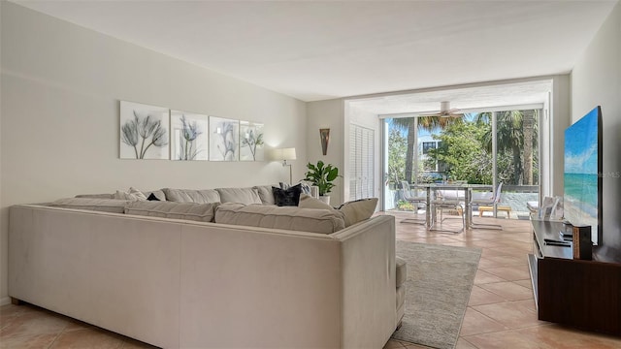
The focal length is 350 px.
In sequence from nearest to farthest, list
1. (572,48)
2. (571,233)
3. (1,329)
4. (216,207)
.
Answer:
(216,207), (1,329), (571,233), (572,48)

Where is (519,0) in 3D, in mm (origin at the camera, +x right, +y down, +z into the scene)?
(1691, -1409, 2818)

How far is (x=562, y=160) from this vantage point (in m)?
5.06

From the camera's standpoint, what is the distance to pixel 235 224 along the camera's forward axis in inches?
71.4

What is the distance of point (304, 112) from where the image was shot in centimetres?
704

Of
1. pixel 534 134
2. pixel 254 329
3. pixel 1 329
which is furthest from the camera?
pixel 534 134

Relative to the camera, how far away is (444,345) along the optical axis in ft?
6.82

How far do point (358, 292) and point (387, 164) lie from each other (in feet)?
24.0

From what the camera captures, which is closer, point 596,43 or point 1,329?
point 1,329

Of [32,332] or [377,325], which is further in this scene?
[32,332]

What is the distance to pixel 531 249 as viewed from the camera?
14.9 feet

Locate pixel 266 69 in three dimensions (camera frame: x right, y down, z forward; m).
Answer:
(-0.60, -1.42, 4.71)

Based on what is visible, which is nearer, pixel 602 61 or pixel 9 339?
pixel 9 339

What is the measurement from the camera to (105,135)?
3.47 m

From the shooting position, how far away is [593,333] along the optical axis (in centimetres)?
227

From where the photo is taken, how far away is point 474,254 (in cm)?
426

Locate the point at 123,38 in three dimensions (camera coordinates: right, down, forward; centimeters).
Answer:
(-191, -139, 355)

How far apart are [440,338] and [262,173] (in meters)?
4.14

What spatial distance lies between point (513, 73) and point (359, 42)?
2732 mm

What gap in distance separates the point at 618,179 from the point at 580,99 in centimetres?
197

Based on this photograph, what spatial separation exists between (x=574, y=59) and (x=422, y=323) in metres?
4.06

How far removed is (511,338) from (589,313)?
0.56 metres

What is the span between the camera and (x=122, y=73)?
363 cm
